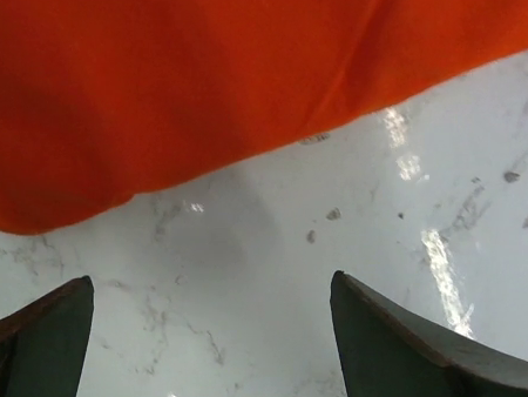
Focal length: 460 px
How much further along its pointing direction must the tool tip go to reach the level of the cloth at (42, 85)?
38 millimetres
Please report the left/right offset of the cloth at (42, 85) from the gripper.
49 millimetres left
